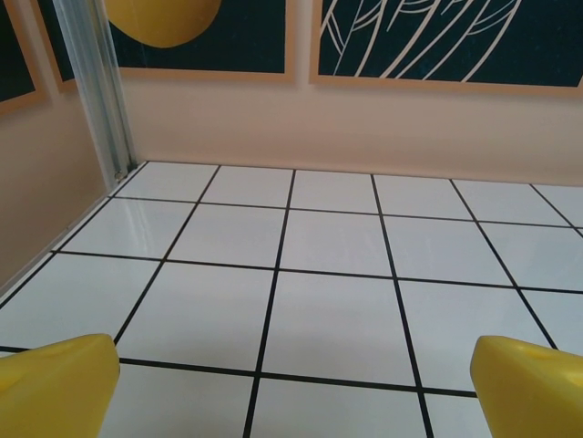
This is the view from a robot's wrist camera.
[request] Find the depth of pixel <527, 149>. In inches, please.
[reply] 18 inches
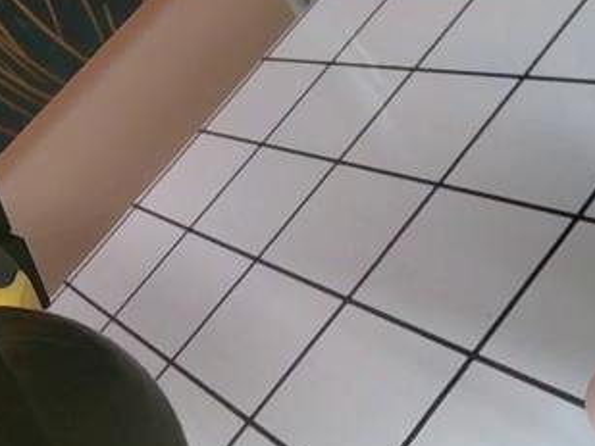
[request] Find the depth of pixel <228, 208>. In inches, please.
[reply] 25 inches
